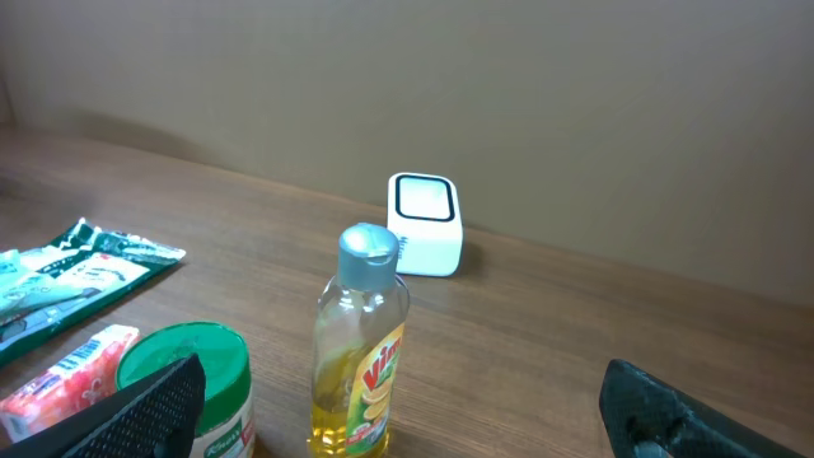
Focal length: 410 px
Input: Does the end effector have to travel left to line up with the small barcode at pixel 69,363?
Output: yes
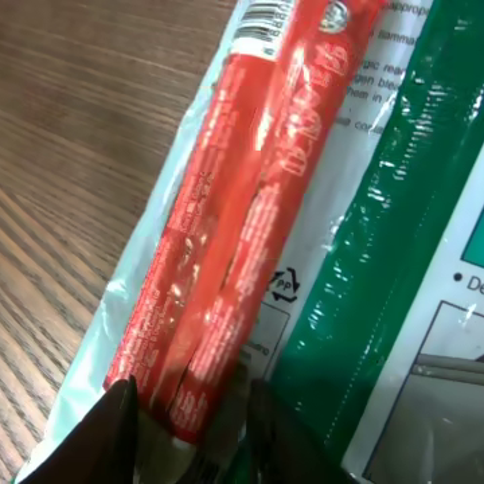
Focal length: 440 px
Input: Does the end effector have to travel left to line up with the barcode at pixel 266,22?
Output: no
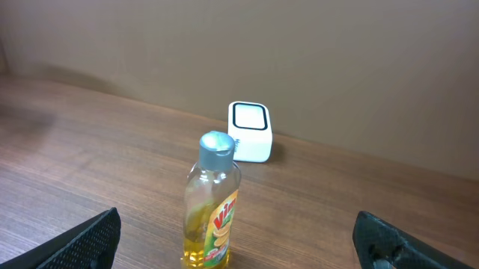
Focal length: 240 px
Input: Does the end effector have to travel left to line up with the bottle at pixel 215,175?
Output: yes
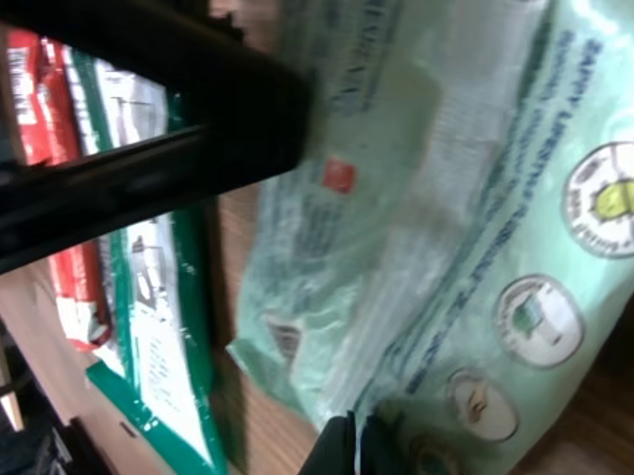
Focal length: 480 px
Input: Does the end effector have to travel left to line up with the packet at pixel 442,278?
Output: no
